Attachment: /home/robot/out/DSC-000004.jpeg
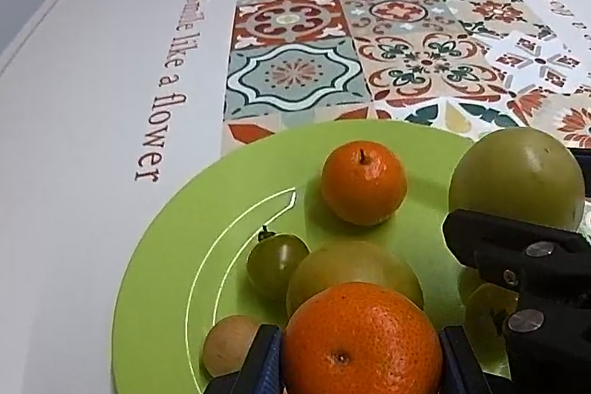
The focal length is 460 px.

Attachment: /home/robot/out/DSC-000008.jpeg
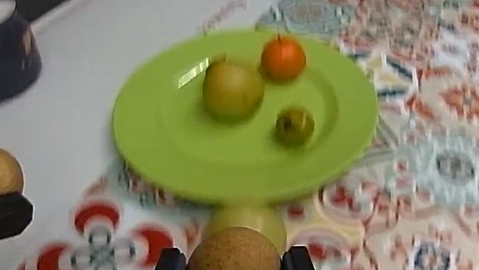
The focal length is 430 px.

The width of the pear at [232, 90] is 4.8 centimeters.
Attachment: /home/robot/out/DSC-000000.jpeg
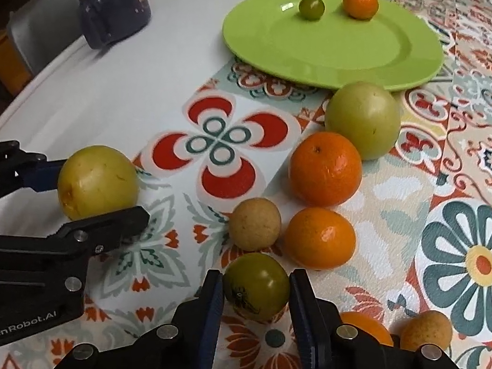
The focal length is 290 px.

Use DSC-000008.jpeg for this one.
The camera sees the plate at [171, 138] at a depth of 34.6 centimeters.
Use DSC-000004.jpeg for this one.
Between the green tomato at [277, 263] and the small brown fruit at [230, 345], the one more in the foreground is the small brown fruit.
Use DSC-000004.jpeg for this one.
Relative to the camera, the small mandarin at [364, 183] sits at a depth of 20.3 centimeters.
